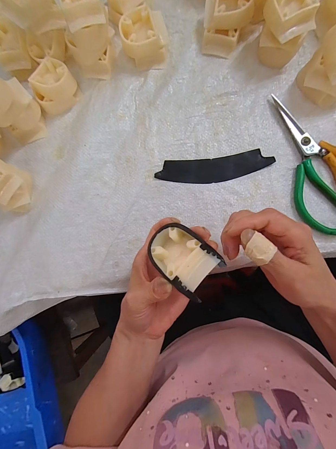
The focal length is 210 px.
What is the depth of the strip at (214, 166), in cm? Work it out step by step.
Edge pixels: (154, 176), (275, 161)
True size ≈ 16.8 cm
Apparent size = √((275 − 154)² + (176 − 161)²) = 122 px
Depth = focal length × true size ÷ apparent size = 210 × 16.8 ÷ 122 = 28.9 cm
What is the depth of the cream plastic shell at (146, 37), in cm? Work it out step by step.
Edge pixels: (144, 4), (143, 70)
True size ≈ 9.2 cm
Apparent size = √((144 − 143)² + (70 − 4)²) = 66 px
Depth = focal length × true size ÷ apparent size = 210 × 9.2 ÷ 66 = 29.3 cm
